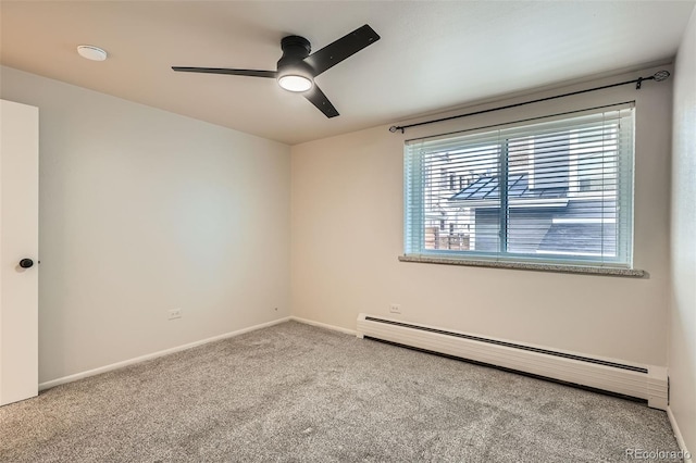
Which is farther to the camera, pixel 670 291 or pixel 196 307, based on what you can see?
pixel 196 307

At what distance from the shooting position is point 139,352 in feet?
9.91

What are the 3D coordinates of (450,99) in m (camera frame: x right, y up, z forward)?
(0.95, 1.22, 2.92)

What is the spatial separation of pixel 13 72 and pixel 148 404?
266cm

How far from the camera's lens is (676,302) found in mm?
2023

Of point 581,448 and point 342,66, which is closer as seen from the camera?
point 581,448

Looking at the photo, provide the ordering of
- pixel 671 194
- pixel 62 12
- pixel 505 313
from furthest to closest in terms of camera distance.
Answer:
pixel 505 313, pixel 671 194, pixel 62 12

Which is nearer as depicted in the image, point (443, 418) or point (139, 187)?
point (443, 418)

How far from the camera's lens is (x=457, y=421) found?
6.77 feet

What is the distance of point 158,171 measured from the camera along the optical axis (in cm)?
316

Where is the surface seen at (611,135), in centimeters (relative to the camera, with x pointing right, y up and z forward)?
(205, 75, 246)

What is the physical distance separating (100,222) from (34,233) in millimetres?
475

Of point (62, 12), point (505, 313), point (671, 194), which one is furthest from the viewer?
point (505, 313)

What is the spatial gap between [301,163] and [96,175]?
2.31 m

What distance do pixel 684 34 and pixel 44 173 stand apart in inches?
177

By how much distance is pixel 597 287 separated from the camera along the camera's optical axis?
2484 millimetres

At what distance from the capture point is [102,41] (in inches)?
79.2

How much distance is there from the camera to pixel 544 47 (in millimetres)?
2062

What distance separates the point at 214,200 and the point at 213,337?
5.13ft

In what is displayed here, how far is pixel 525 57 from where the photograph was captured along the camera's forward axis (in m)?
2.19

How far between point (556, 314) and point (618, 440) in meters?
0.96

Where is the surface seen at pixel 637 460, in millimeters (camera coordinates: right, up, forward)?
(1561, -1233, 1707)

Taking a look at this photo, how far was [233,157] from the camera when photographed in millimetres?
3805
